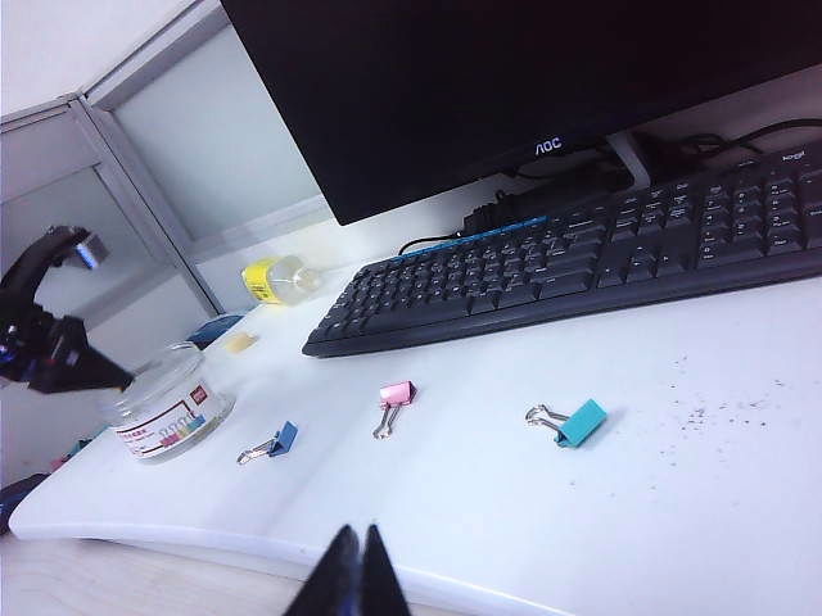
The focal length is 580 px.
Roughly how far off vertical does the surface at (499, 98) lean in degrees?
About 0 deg.
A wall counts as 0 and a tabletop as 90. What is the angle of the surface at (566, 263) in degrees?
About 82 deg.
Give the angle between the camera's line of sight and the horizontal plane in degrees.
About 21 deg.
